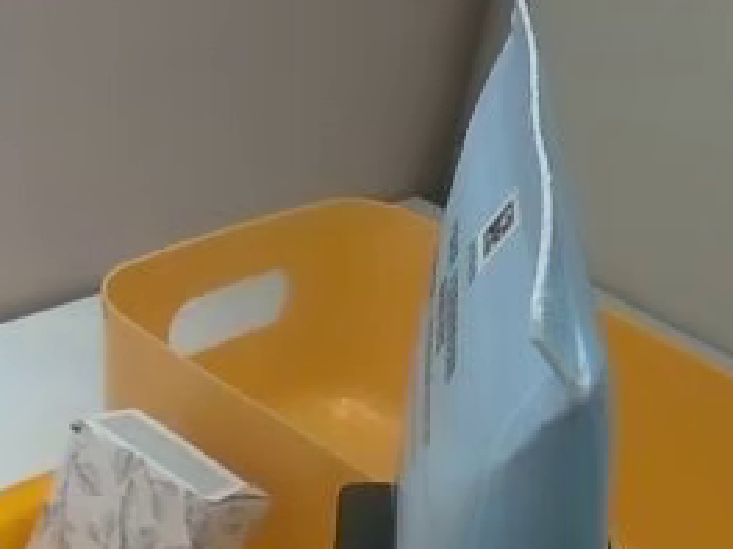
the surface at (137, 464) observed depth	35.2 centimetres
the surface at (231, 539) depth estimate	35.4 centimetres
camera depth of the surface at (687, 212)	73.2 centimetres
